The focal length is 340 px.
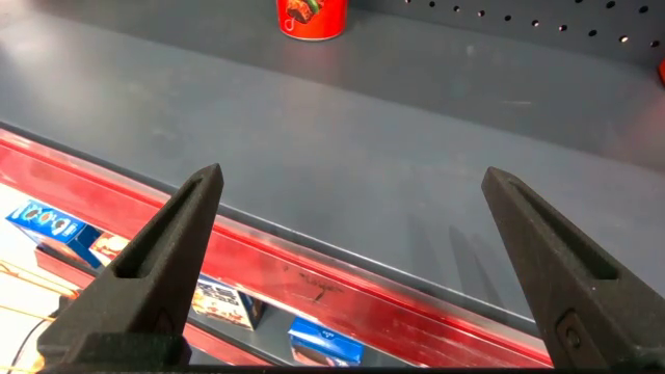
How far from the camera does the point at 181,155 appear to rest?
0.705 feet

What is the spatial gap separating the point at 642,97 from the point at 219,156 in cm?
31.5

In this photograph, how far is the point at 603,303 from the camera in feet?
0.229

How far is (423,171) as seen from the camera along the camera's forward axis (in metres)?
0.211

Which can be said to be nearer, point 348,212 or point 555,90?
point 348,212

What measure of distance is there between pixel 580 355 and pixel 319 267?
11.9cm

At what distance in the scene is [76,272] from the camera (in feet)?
1.838

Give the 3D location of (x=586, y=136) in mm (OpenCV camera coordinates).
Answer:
(174, -32, 230)

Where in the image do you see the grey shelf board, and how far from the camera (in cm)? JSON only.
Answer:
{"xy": [417, 114], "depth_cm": 24.2}

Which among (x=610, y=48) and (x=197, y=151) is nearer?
(x=197, y=151)

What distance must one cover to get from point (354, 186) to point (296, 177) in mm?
36

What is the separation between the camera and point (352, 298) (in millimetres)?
175

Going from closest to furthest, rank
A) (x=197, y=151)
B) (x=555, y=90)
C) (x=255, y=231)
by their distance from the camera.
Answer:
(x=255, y=231) < (x=197, y=151) < (x=555, y=90)

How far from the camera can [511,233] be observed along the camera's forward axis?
104 mm

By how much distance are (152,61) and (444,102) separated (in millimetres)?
226

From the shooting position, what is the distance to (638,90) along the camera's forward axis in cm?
26.4

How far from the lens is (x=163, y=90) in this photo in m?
0.250

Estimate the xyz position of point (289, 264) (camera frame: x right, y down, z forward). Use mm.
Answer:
(-21, 41, 176)
